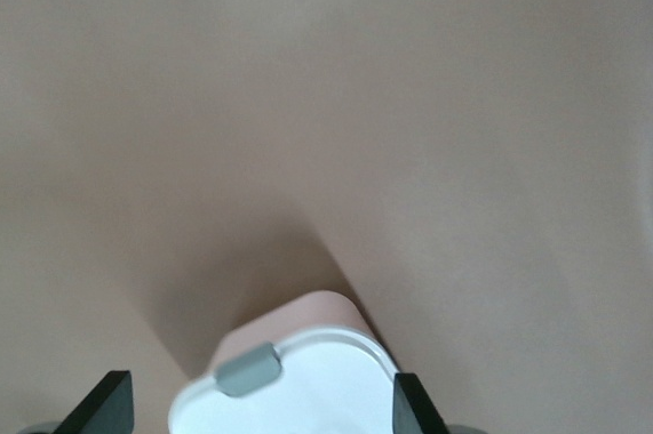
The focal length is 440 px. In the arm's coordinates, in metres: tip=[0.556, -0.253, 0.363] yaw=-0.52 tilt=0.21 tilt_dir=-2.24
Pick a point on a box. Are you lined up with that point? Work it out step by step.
Box: pixel (305, 428)
Going straight down, the gripper lands at: (291, 188)
Error right in the picture ≈ 0.016 m
Error up in the picture ≈ -0.209 m
Picture right, in the arm's axes = (cos(yaw), sin(yaw)) = (cos(-0.52), sin(-0.52)) = (0.868, -0.497)
Picture up, in the arm's axes = (-sin(yaw), cos(yaw)) = (0.497, 0.868)
Move = error right * picture right + error up * picture up = 0.016 * (0.868, -0.497) + (-0.209) * (0.497, 0.868) = (-0.090, -0.189) m
Goal = tip + move = (0.556, -0.253) + (-0.090, -0.189) = (0.466, -0.442) m
Distance to move = sqrt((-0.090)^2 + (-0.189)^2) = 0.209 m
Lined up (within 0.02 m)? 0.209 >= 0.02, so no
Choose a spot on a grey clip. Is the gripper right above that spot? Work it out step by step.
Grey clip: pixel (251, 366)
Going straight down, the gripper lands at: (291, 188)
Error right in the picture ≈ -0.034 m
Error up in the picture ≈ -0.131 m
Picture right, in the arm's axes = (cos(yaw), sin(yaw)) = (cos(-0.52), sin(-0.52)) = (0.868, -0.497)
Picture up, in the arm's axes = (-sin(yaw), cos(yaw)) = (0.497, 0.868)
Move = error right * picture right + error up * picture up = -0.034 * (0.868, -0.497) + (-0.131) * (0.497, 0.868) = (-0.095, -0.097) m
Goal = tip + move = (0.556, -0.253) + (-0.095, -0.097) = (0.461, -0.350) m
Distance to move = sqrt((-0.095)^2 + (-0.097)^2) = 0.136 m
Lined up (within 0.02 m)? 0.136 >= 0.02, so no
